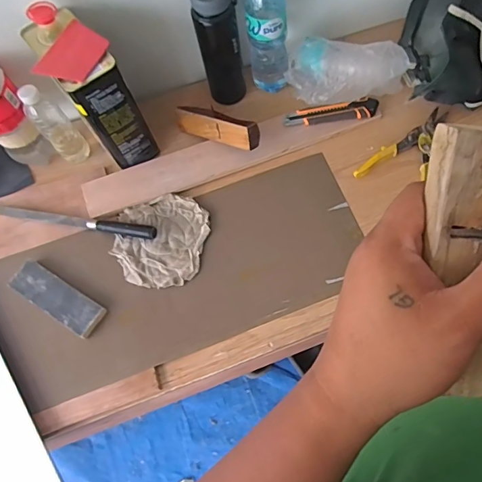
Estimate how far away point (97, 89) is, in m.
0.724
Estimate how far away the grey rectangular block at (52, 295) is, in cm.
74.6
